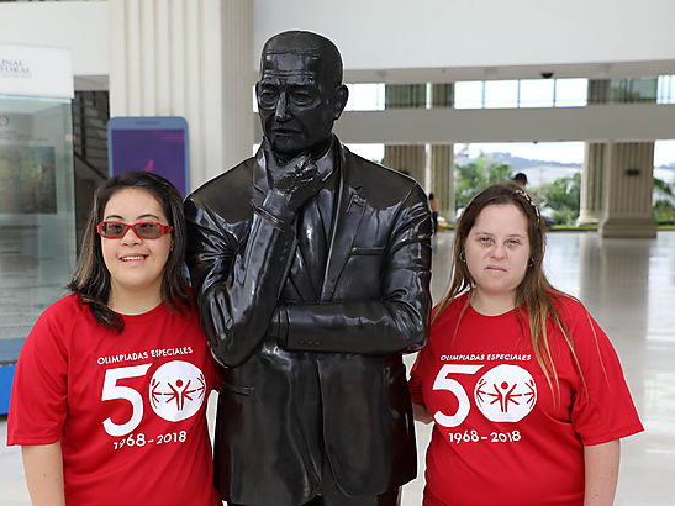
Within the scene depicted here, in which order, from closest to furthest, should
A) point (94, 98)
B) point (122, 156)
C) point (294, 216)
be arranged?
point (294, 216)
point (122, 156)
point (94, 98)

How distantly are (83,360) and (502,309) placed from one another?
3.59ft

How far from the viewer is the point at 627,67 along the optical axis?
859cm

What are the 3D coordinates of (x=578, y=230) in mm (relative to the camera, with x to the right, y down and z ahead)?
(9683, -919, 29165)

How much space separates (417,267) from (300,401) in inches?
16.6

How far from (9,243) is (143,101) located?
6.48 feet

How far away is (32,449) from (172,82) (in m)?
5.07

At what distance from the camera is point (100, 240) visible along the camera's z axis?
72.9 inches

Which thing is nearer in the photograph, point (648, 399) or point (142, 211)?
point (142, 211)

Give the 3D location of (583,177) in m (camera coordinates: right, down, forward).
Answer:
(10.09, -3.12, 29.78)

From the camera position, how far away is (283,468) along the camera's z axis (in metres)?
1.70

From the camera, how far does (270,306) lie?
1.53 metres

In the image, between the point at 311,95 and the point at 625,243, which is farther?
the point at 625,243

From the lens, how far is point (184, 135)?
6227mm

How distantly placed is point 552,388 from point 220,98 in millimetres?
5114

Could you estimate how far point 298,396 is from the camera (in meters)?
1.70

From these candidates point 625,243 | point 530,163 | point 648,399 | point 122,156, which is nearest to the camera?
point 648,399

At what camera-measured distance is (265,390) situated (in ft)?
5.58

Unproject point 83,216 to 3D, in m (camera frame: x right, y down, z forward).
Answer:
(-4.48, -0.64, 12.61)

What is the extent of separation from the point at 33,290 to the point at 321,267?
3.98 meters

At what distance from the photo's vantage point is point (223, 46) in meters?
6.37

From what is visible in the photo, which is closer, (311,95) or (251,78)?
(311,95)

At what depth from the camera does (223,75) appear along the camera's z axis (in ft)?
21.0
